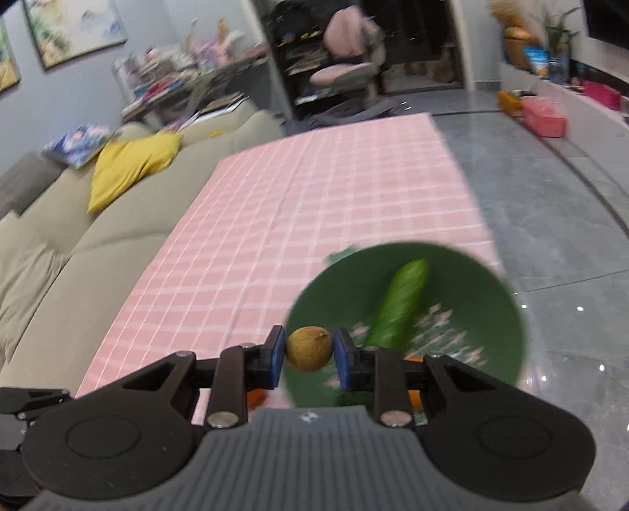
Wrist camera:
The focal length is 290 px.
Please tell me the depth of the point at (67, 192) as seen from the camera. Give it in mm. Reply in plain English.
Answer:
The point at (67, 192) lies at roughly 922 mm from the camera.
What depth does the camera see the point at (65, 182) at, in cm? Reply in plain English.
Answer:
The range from the camera to the point at (65, 182) is 92.6 cm.
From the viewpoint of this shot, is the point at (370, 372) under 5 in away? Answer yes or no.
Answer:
Yes.
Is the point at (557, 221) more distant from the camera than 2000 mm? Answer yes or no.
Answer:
No.
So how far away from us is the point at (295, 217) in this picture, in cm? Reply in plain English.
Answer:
The camera is separated from the point at (295, 217) by 50.1 cm.
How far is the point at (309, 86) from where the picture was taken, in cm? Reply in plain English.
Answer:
From where the picture was taken, the point at (309, 86) is about 232.7 cm away.
